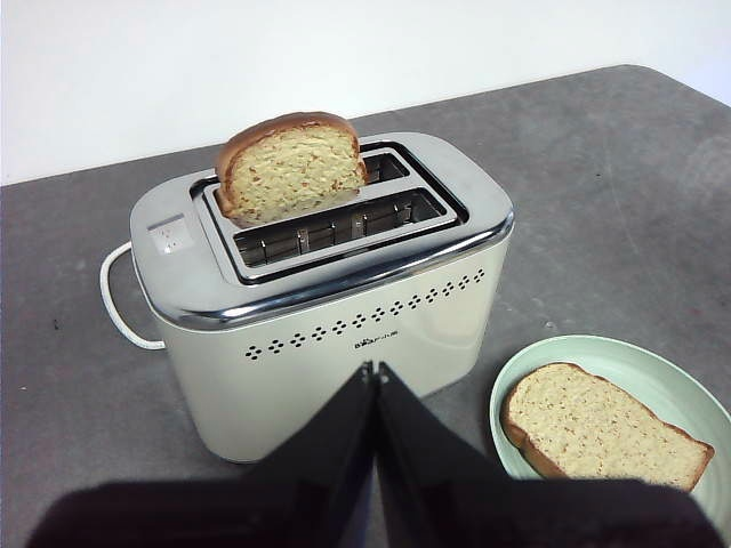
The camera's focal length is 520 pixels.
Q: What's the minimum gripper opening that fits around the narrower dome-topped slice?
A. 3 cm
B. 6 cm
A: B
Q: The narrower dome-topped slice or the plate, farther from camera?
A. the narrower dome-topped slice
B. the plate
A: B
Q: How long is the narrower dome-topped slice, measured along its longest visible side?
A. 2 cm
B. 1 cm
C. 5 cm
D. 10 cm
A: D
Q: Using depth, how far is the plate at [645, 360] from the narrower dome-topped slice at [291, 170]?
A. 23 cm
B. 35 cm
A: B
